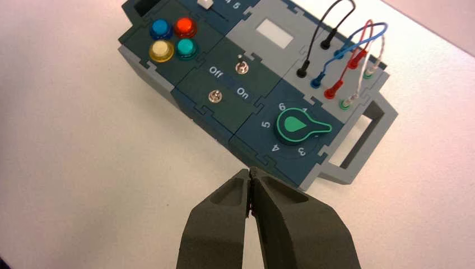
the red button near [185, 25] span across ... 3 centimeters
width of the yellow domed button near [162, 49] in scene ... 3 centimeters
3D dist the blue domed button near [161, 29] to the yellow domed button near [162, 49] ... 3 centimeters
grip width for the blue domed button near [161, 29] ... 3 centimeters
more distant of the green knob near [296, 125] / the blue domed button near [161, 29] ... the blue domed button
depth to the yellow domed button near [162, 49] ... 31 centimeters
